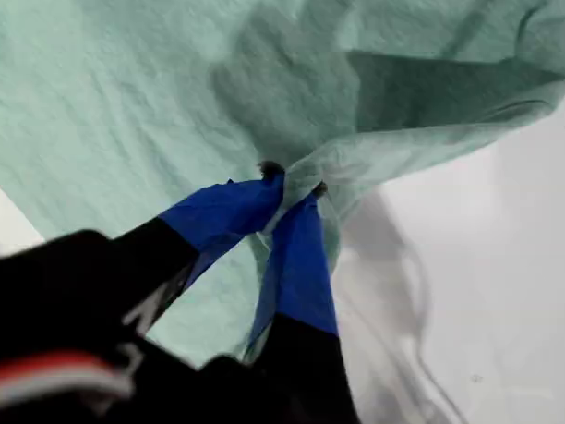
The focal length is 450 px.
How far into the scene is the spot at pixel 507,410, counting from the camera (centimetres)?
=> Roughly 27.3 cm from the viewpoint.
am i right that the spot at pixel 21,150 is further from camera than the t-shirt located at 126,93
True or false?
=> true
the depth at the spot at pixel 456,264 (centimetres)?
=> The camera is 24.5 cm from the spot at pixel 456,264.
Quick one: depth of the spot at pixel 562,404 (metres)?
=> It's 0.258 m away.
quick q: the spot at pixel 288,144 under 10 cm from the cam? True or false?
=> false
